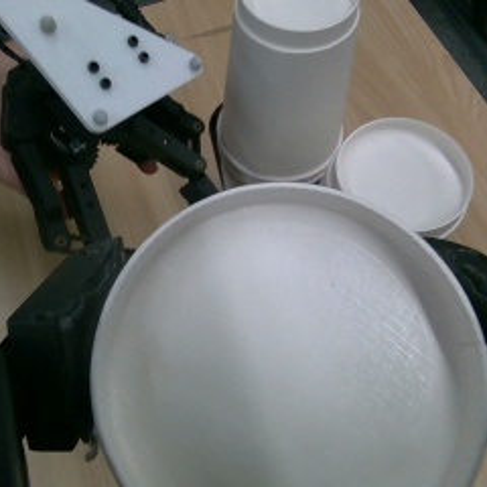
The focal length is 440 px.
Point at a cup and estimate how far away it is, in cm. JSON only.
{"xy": [293, 35], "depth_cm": 21.0}
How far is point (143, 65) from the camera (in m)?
0.18
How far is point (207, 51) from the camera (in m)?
0.52
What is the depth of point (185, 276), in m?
0.08
